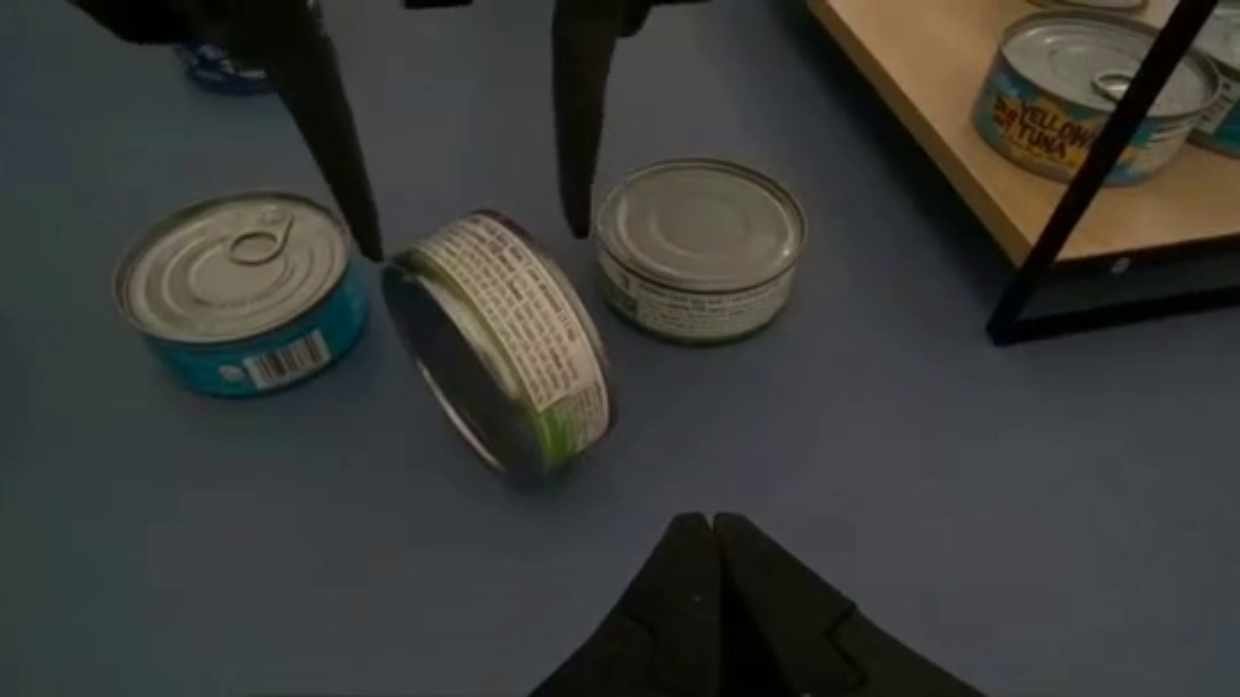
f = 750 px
### If a printed copy of the photo were rotated by 180 degrees twice, where would the blue-labelled can seen at (x=242, y=290) be, left or right?
left

### Suppose the robot wants the blue-labelled can seen at (x=242, y=290) to leave its view as fast as possible. Should it rotate the camera left or right?
right

